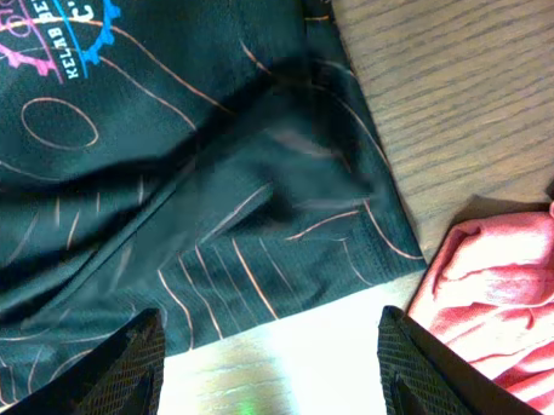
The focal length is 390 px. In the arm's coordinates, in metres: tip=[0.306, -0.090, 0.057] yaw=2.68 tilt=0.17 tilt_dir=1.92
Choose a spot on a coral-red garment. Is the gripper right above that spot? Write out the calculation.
Coral-red garment: at (537, 298)
Where the gripper would land: (247, 193)
Offset right in the image ≈ 0.128 m
Offset up in the image ≈ -0.053 m
Image right, in the arm's axes = (cos(yaw), sin(yaw)) = (cos(2.68), sin(2.68)) = (-0.895, 0.445)
Image up, in the arm's axes = (-sin(yaw), cos(yaw)) = (-0.445, -0.895)
Move = offset right × image right + offset up × image up = 0.128 × (-0.895, 0.445) + (-0.053) × (-0.445, -0.895) = (-0.091, 0.104) m
New position = tip + move = (0.306, -0.090) + (-0.091, 0.104) = (0.215, 0.014) m
Length of the move = √((-0.091)² + 0.104²) = 0.138 m
Lined up (within 0.02 m)? 0.138 ≥ 0.02, so no
